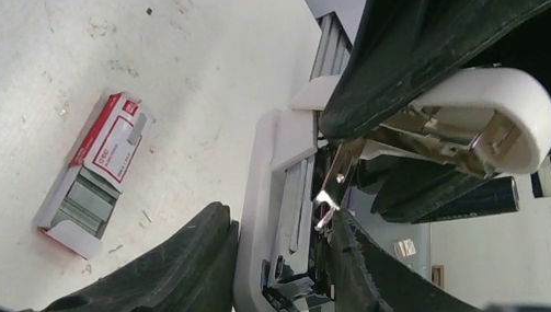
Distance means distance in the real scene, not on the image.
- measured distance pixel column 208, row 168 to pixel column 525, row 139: 355 mm
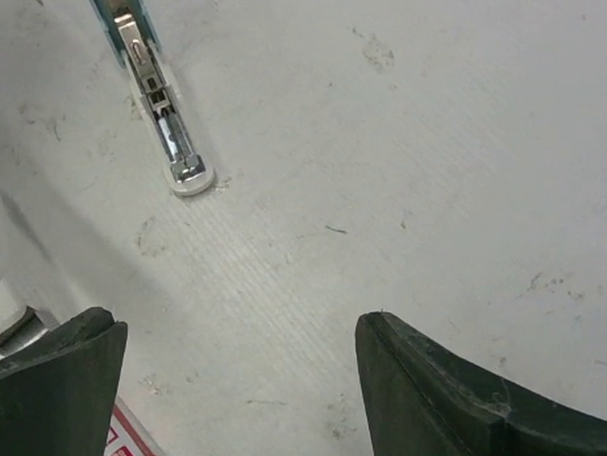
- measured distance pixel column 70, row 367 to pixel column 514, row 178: 308 mm
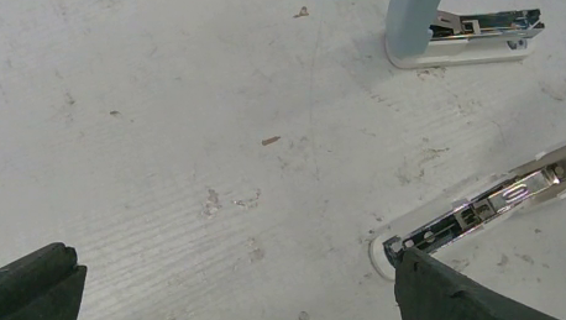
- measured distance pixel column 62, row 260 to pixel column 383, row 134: 259 mm
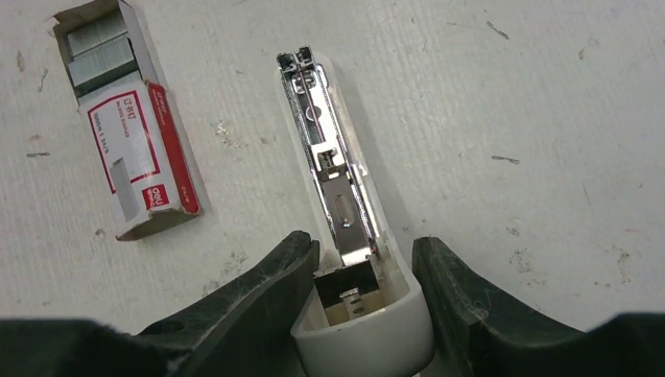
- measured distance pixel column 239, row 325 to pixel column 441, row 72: 166 mm
